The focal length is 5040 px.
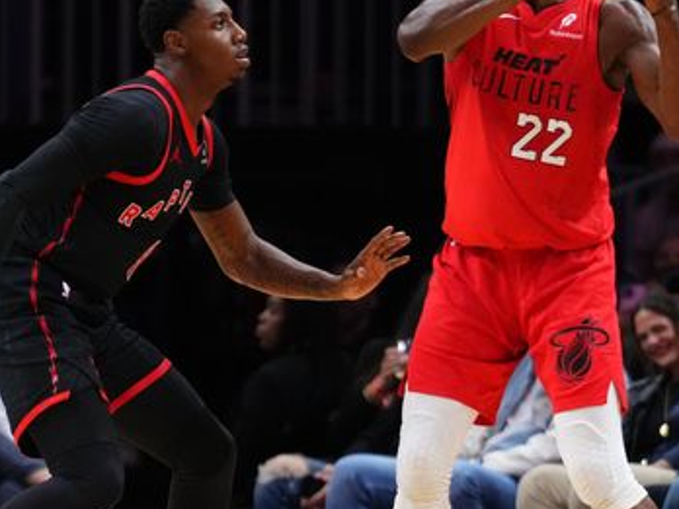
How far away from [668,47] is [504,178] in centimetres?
56

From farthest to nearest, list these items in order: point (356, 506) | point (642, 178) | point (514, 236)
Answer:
point (642, 178), point (356, 506), point (514, 236)

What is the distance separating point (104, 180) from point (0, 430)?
26.1ft

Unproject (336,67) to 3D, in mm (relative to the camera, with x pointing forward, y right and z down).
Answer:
(24216, -14, -899)

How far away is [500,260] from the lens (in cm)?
1201

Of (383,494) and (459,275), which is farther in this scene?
(383,494)

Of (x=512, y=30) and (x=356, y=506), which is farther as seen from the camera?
(x=356, y=506)

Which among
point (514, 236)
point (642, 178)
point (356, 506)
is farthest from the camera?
point (642, 178)

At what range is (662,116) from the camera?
39.0 feet

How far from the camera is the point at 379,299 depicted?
2308 centimetres

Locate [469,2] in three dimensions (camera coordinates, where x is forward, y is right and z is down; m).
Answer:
(11.57, 0.30, -0.58)

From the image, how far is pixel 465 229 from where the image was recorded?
12.0 m

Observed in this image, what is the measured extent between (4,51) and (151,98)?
41.2 ft

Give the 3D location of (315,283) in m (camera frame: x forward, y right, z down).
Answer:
(12.78, -0.06, 0.07)

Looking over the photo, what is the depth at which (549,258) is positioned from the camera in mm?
11947

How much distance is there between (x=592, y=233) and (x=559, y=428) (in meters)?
0.47

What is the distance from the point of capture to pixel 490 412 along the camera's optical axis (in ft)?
39.6

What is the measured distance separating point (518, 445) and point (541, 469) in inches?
49.9

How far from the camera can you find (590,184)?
12.0m

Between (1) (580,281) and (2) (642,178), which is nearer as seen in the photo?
(1) (580,281)

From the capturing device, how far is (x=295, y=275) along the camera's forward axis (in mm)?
12886

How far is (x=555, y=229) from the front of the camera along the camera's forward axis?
11.9 m

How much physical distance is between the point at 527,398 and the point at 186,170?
7.20m
